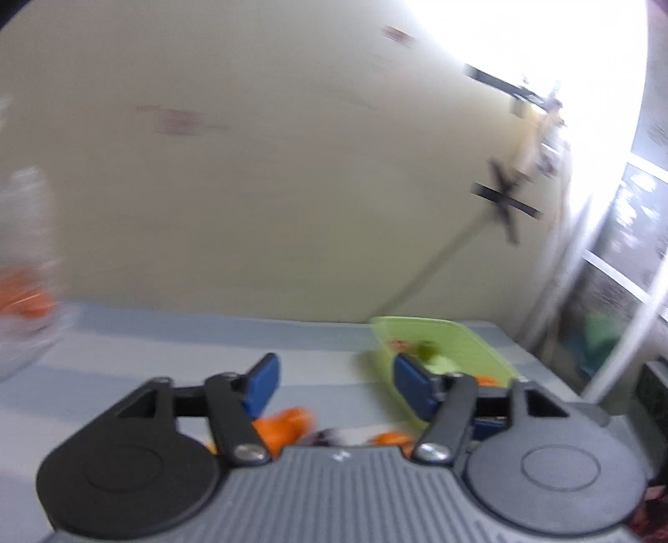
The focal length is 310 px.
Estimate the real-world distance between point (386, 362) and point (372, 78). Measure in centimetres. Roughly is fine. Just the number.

34

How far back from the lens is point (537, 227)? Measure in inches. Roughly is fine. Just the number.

23

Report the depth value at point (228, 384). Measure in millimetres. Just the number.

96

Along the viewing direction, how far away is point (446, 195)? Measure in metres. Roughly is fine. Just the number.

0.43

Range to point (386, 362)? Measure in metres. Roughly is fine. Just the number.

0.36

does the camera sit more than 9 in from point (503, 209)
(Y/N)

Y

